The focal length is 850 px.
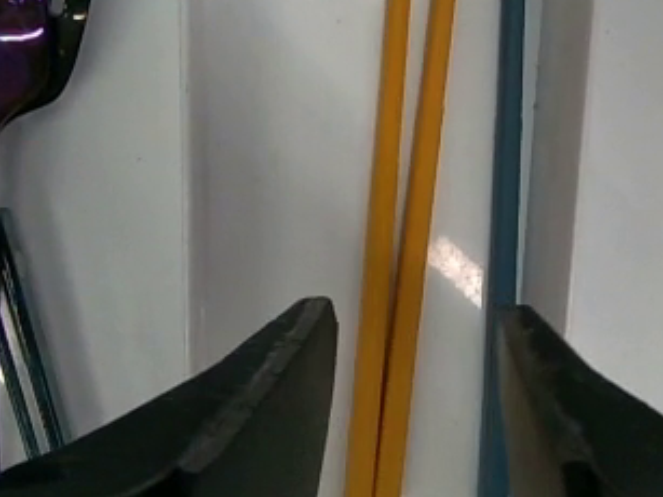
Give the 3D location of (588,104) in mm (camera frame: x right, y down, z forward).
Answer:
(62, -34, 195)

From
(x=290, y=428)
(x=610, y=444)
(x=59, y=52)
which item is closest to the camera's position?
(x=610, y=444)

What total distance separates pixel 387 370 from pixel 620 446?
0.130 meters

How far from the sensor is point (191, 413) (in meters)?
0.096

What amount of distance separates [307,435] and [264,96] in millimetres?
88

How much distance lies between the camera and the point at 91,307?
200mm

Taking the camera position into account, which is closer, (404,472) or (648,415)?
(648,415)

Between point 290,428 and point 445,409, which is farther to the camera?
point 445,409

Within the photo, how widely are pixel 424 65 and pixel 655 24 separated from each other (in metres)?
0.058

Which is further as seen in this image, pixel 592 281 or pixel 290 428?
pixel 592 281

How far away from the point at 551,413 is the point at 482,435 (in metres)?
0.128

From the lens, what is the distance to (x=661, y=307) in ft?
0.690

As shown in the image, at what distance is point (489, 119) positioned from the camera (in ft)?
0.642

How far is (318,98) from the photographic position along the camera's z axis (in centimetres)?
19.1

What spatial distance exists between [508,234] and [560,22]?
0.051m

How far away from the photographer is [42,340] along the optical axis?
201mm

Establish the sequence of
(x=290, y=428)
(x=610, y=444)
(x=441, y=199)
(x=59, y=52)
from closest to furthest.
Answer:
1. (x=610, y=444)
2. (x=290, y=428)
3. (x=59, y=52)
4. (x=441, y=199)

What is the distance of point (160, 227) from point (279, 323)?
0.238 feet

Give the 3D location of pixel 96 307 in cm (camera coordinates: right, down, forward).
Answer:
(-5.2, 1.3, 20.0)

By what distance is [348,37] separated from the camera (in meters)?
0.189

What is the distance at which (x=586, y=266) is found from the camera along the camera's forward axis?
8.12 inches

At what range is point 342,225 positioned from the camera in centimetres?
19.9

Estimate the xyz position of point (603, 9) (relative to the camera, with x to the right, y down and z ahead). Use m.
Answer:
(0.064, -0.057, 0.191)
